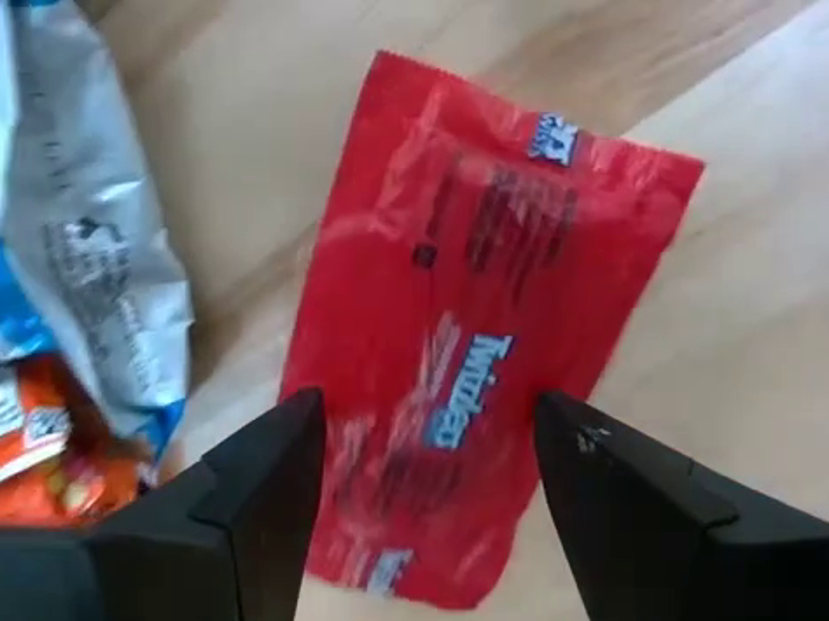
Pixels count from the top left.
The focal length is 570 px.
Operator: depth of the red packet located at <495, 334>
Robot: 0.102 m or so.
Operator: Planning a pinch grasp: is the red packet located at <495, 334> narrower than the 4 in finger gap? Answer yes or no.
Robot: yes
